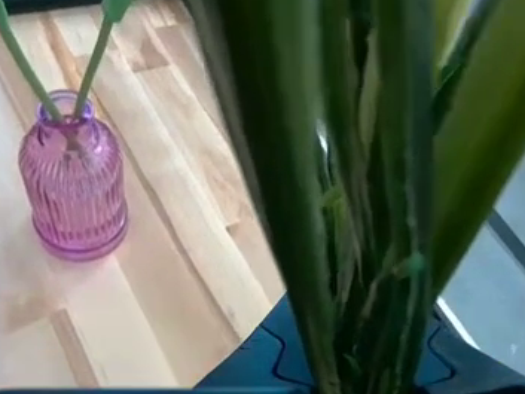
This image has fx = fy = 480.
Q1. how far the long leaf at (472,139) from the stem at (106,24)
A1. 196 mm

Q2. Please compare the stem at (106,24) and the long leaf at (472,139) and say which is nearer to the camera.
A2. the long leaf

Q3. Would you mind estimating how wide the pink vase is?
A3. 59 mm

